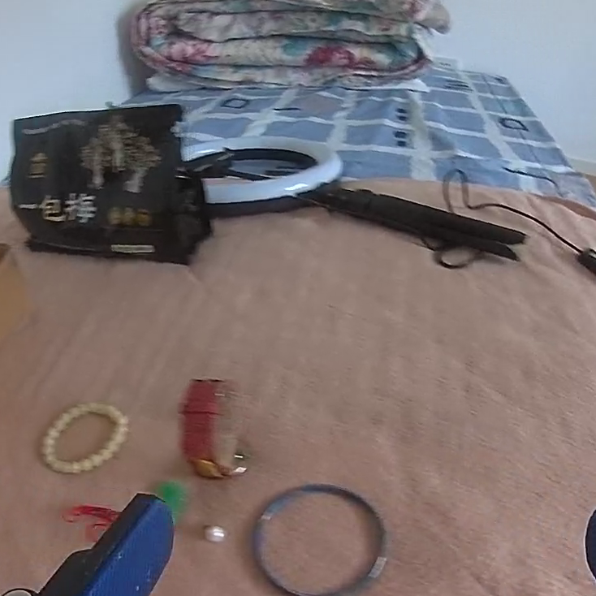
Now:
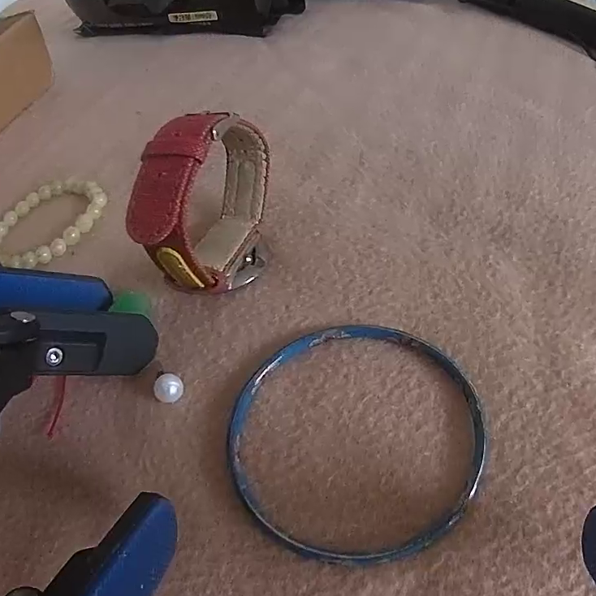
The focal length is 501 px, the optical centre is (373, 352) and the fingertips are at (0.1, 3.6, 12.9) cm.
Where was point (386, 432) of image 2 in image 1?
[335, 536]
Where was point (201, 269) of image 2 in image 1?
[221, 468]
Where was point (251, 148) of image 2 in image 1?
[229, 391]
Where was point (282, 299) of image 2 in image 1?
[264, 477]
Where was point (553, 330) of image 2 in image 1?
[411, 469]
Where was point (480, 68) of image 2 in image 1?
[349, 283]
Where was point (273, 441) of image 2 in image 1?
[278, 551]
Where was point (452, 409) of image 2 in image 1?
[365, 520]
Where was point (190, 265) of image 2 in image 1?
[216, 467]
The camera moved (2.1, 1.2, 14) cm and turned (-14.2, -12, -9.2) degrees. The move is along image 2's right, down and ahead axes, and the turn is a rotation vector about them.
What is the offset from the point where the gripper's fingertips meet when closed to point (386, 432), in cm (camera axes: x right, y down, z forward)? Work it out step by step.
Match in image 1: (335, 536)
Lens distortion: too large to triangulate
Depth by eye ≈ 13.6 cm
Right of the camera = (x - centre x) × depth / focal length = (386 - 373) × 13.6 / 501 = 0.4 cm
Down from the camera = (y - centre y) × depth / focal length = (432 - 352) × 13.6 / 501 = 2.2 cm
From the fingertips = (right, down, depth) - fingertips = (0.4, 2.2, 13.6) - (0.1, 3.6, 12.9) = (0.3, -1.4, 0.7) cm
Is that point where the fingertips would close? maybe
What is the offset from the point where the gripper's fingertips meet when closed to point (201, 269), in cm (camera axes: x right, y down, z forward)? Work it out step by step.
Match in image 1: (221, 468)
Lens distortion: small
With the camera's turn undone = (221, 468) rotated by (14.2, 12, 9.2) degrees = (326, 324)
Shift in x = 326 - 201 = 125 px
Pixels from centre = 326 - 373 = -47 px
Depth = (focal length × move right - pixels from centre × move ahead) / shift = (501 × 2.1 - (-47) × 14) / 125 = (1052.1 - (-658)) / 125 = 1710.1 / 125 = 13.7 cm
Right of the camera ≈ -5.0 cm
Down from the camera ≈ -2.4 cm
From the fingertips = (right, down, depth) - fingertips = (-5.0, -2.4, 13.7) - (0.1, 3.6, 12.9) = (-5.1, -6.0, 0.8) cm
Is that point where the fingertips would close? no
